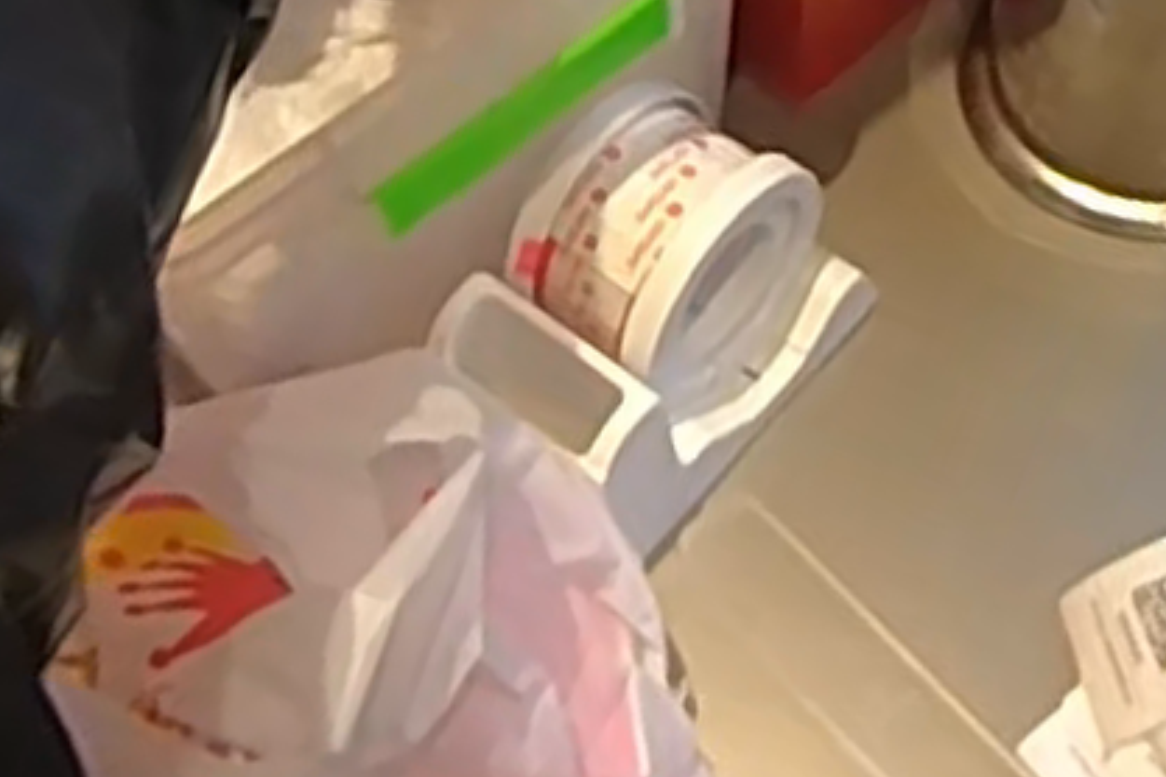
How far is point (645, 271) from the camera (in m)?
0.589
